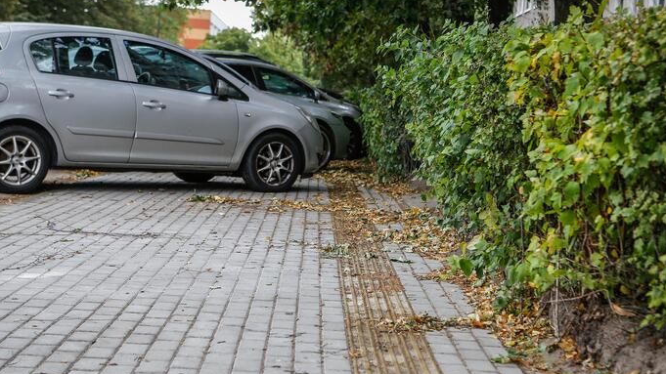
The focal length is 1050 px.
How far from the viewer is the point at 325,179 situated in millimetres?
17739

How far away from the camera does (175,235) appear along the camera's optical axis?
31.3 ft

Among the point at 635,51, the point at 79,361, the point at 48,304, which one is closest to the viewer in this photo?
the point at 635,51

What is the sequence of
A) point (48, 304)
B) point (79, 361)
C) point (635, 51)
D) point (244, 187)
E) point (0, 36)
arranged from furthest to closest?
point (244, 187)
point (0, 36)
point (48, 304)
point (79, 361)
point (635, 51)

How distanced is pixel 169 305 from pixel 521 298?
2137mm

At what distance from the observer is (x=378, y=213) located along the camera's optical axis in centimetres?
1192

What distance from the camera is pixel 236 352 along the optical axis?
17.4 ft

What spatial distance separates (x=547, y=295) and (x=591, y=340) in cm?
77

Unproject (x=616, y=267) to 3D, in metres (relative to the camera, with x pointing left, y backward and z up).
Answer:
(-1.31, -4.81, -0.37)

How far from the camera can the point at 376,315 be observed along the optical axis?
20.6 feet

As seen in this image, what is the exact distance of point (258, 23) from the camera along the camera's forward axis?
2422cm

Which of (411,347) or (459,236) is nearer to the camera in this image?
(411,347)

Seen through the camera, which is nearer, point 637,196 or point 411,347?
point 637,196

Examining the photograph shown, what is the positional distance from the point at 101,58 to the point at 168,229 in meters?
3.84

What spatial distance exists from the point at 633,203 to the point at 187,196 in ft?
30.5

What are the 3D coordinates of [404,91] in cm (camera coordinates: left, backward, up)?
(-71, -1035, 95)

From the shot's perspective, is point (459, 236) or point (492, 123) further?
point (459, 236)

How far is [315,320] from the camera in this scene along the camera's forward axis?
610 cm

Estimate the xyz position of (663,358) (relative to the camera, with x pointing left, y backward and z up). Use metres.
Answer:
(-1.45, -4.58, -0.76)

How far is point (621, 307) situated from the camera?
4993mm

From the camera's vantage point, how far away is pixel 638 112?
4.36 metres

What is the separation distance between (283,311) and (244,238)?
3.22 meters

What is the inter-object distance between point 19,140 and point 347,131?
8729mm
